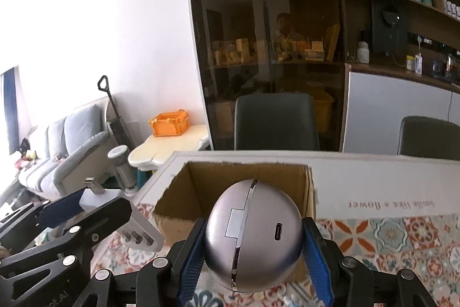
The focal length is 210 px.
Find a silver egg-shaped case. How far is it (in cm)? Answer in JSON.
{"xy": [253, 236], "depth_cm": 9.2}
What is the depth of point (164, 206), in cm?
30.9
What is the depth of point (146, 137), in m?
1.861
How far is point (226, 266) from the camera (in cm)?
8.8
